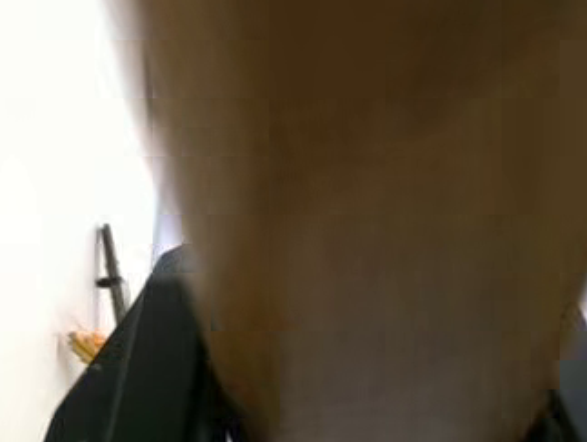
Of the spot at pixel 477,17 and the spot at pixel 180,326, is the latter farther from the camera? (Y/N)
Y.
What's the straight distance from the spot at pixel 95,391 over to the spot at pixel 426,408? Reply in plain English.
Best guess: 29 mm.
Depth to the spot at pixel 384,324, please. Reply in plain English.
Depth: 56 mm.
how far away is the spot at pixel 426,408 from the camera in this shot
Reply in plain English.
That's 63 mm.
